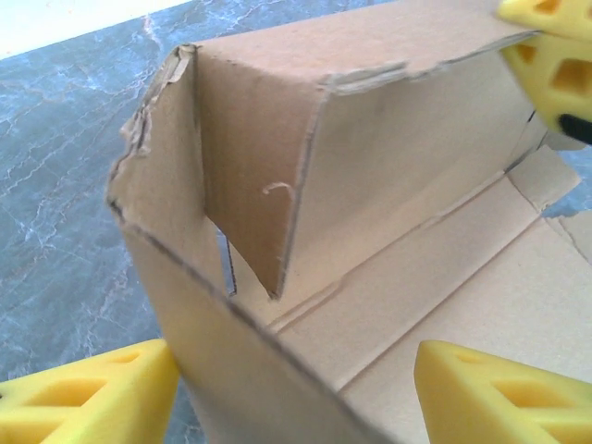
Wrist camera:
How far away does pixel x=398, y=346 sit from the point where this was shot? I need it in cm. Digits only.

21

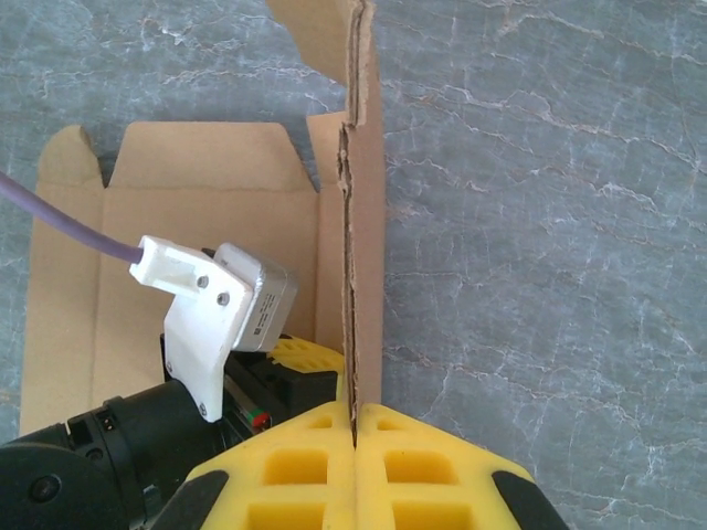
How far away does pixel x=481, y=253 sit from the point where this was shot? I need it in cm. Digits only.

31

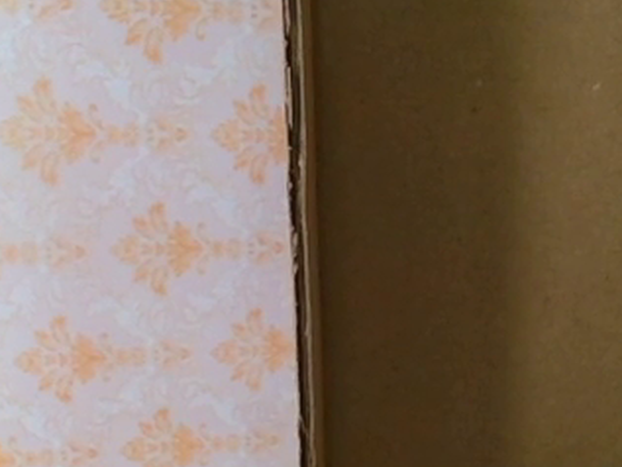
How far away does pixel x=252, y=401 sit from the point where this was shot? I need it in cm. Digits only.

52

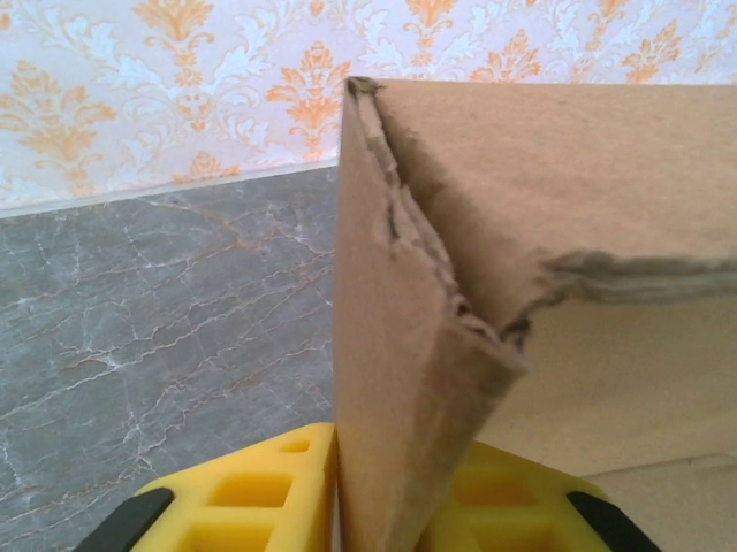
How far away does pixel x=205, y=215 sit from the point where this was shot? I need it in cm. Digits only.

25

